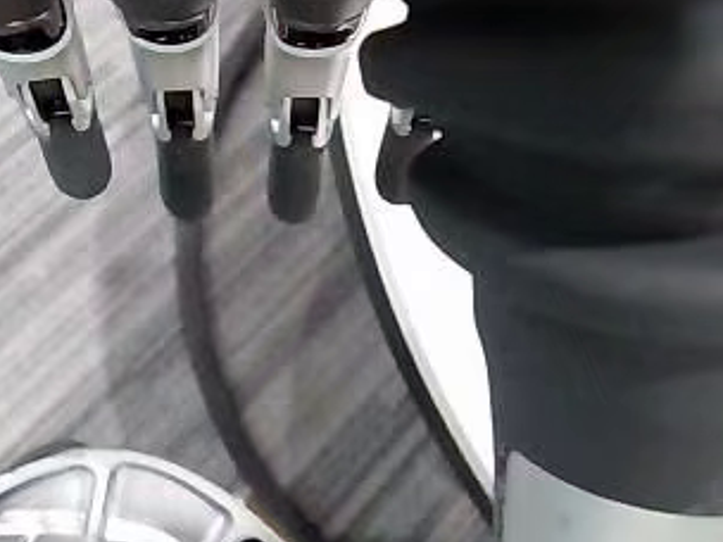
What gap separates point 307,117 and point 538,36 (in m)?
0.117

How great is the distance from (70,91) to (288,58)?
0.045 metres

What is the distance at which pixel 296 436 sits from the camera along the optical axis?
1.886ft

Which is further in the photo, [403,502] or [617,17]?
[403,502]

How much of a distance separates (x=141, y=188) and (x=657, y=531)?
0.569 m

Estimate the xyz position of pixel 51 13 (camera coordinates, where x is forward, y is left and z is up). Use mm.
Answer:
(120, 51, 42)

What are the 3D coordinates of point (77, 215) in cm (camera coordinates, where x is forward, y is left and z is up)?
(56.9, 22.9, 4.5)

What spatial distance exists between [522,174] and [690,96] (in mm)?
15

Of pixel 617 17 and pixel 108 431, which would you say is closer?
pixel 617 17

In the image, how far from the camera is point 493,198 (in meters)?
0.070

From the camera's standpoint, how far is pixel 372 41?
0.078 metres

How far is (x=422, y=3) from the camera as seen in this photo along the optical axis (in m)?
0.068

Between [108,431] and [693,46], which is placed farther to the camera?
[108,431]

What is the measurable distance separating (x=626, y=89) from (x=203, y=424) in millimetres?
535

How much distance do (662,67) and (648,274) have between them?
0.62 inches

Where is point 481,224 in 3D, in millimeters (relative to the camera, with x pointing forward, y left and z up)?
(70, -11, 4)

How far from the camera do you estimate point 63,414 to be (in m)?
0.519

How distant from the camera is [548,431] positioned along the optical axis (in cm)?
7.4

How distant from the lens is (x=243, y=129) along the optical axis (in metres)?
0.640

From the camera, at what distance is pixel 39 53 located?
13.2 cm

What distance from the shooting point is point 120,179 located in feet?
1.936
